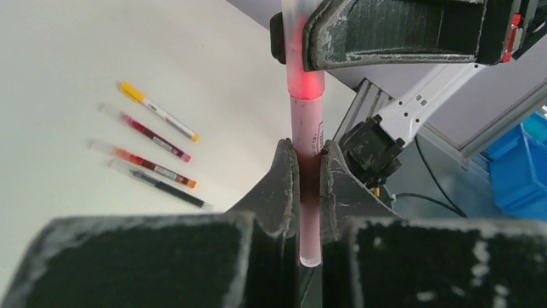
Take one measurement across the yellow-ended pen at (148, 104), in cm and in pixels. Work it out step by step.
Real size ≈ 14.1 cm
Edge pixels: (121, 84), (196, 140)
Apparent size = √((196 - 121)² + (140 - 84)²) = 94 px
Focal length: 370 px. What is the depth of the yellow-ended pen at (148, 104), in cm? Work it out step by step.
Distance = focal length · real size / apparent size = 370 · 14.1 / 94 = 55.5 cm
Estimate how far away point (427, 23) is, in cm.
14.4
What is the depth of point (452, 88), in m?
0.519
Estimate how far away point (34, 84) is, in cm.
48.9
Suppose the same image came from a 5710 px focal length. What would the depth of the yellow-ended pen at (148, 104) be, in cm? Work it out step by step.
Distance = focal length · real size / apparent size = 5710 · 14.1 / 94 = 856.5 cm
